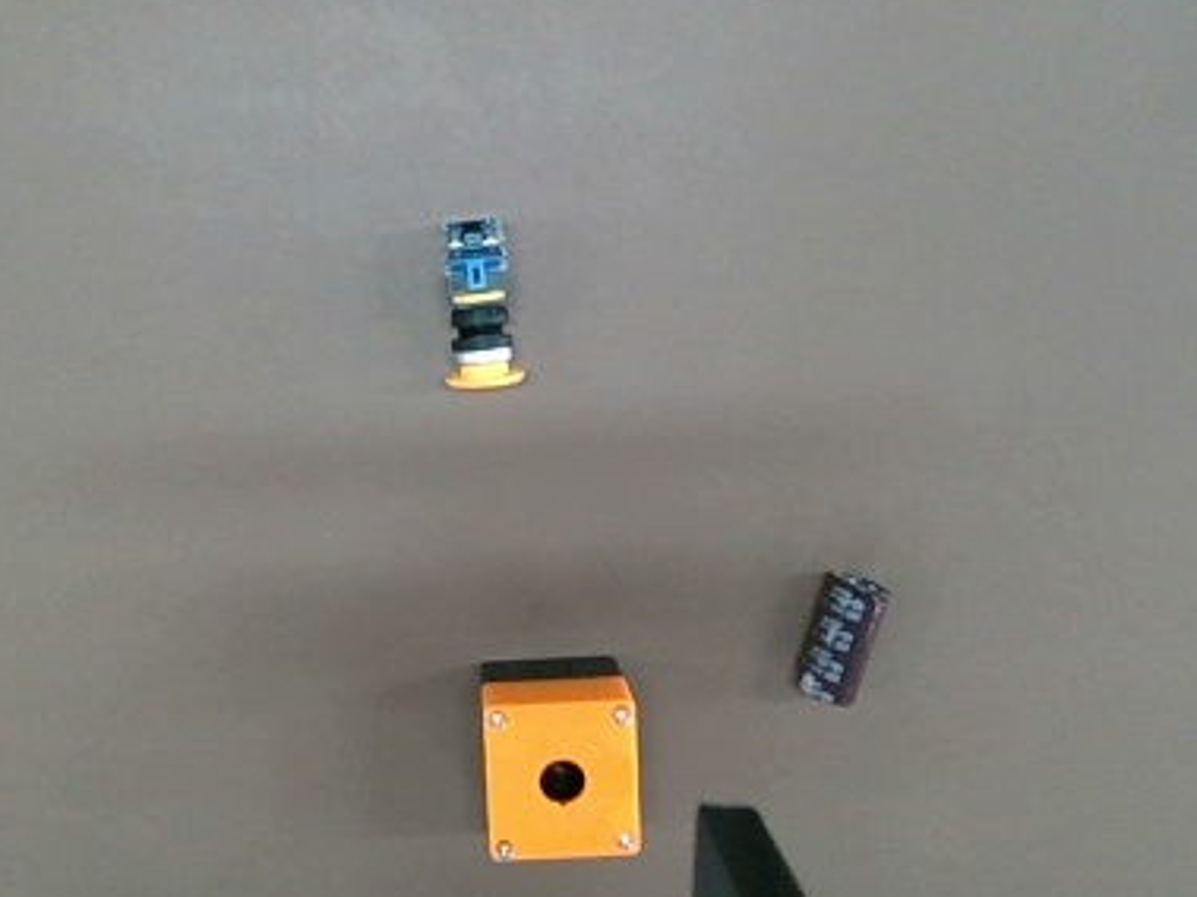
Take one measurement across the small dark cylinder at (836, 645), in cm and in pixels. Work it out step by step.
True span: about 6.5 cm
Edge pixels: (818, 702), (859, 579)
Span in pixels = sqrt((859 - 818)^2 + (702 - 579)^2) = 130 px
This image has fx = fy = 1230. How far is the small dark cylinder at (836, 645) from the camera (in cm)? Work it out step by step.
Distance = focal length * true span / span in pixels = 1230 * 6.5 / 130 = 61.5 cm
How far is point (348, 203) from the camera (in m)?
0.604
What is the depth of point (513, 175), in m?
0.601
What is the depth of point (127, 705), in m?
0.642
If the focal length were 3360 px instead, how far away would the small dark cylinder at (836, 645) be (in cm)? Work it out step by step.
Distance = focal length * true span / span in pixels = 3360 * 6.5 / 130 = 168.0 cm
